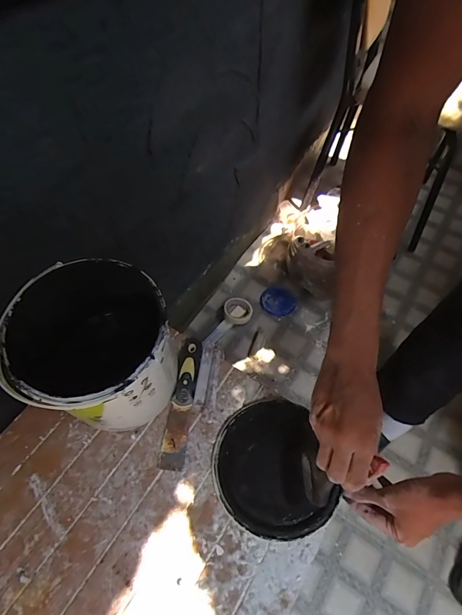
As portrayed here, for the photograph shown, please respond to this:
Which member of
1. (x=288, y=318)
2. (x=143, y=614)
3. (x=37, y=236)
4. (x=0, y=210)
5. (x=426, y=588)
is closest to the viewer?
(x=143, y=614)

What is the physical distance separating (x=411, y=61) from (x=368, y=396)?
29.8 centimetres

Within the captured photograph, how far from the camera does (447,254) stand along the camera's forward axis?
1368 mm

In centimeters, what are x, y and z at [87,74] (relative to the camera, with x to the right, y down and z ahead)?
(-18.8, -30.6, 47.1)

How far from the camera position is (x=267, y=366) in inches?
42.47

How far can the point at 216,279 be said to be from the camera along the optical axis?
1.215 meters

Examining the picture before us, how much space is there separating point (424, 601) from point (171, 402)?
77.0cm

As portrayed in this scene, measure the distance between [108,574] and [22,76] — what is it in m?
0.599

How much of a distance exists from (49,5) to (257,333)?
89.5 centimetres

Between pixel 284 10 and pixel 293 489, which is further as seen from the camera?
pixel 284 10

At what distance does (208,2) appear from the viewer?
2.134 ft

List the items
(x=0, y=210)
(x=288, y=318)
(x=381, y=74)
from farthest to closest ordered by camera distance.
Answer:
1. (x=288, y=318)
2. (x=0, y=210)
3. (x=381, y=74)

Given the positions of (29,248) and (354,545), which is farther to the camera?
(354,545)

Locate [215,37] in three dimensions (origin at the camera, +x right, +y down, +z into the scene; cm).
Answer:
(-2.9, -52.4, 69.2)

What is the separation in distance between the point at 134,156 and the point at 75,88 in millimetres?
166

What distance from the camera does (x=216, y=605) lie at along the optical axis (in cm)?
42.4

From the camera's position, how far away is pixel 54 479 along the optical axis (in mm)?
493

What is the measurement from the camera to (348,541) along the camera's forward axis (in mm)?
844

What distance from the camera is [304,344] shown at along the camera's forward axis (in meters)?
1.128

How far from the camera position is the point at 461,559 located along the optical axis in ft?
2.600

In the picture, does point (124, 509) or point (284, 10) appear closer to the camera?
point (124, 509)

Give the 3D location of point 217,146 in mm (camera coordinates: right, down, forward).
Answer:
(-30, -382, 847)

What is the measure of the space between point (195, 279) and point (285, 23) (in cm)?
69.6
